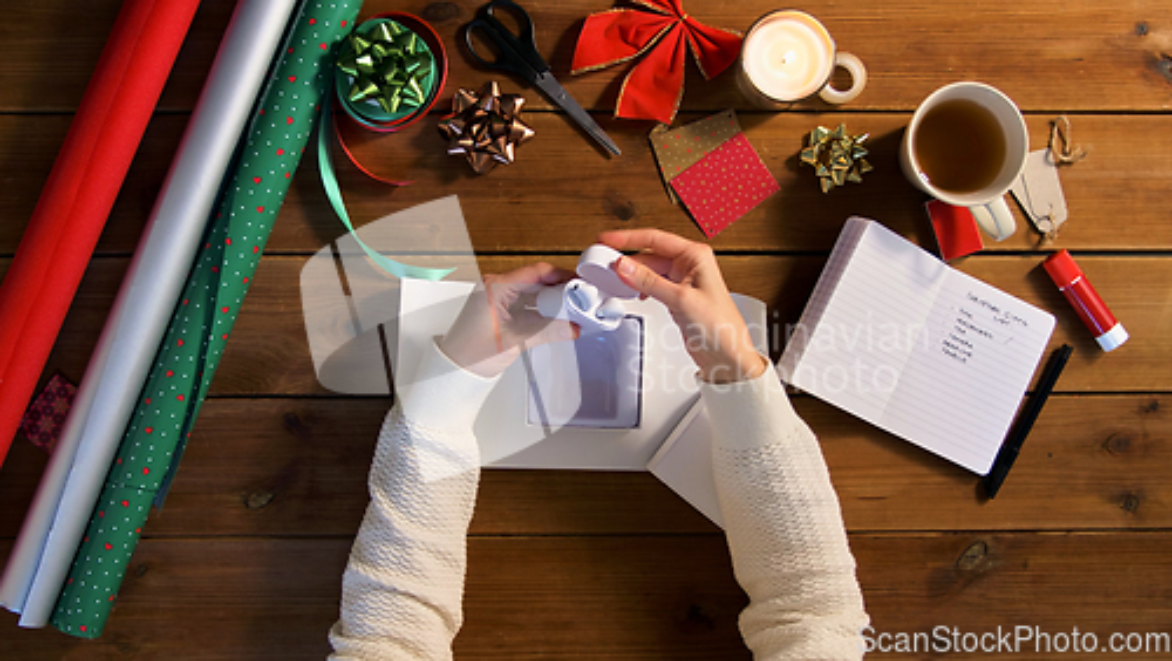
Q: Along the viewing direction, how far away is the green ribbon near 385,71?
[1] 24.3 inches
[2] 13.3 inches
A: 1
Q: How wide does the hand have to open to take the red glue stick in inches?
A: 0.9 inches
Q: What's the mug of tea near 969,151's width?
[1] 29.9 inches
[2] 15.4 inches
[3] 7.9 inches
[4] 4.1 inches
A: 4
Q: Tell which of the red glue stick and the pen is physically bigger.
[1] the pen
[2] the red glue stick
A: 1
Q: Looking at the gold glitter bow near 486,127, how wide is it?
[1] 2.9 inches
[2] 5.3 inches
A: 1
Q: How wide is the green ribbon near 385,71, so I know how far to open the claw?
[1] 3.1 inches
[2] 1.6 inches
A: 1
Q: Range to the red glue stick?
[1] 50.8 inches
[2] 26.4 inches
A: 2
